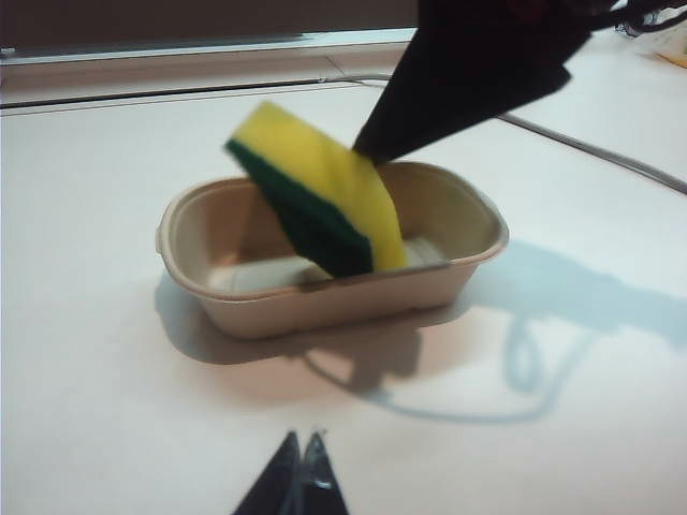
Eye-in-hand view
(1) The sponge at pixel [323, 188] width? No need to be exact.
Solution: 0.05 m
(2) How much length does the sponge at pixel [323, 188] have?
(1) 0.10 m (2) 0.37 m (3) 0.05 m (4) 0.19 m
Solution: (1) 0.10 m
(3) The white table at pixel [98, 408] to the box at pixel [323, 306], how far?
(1) 0.05 m (2) 0.03 m (3) 0.11 m
Solution: (3) 0.11 m
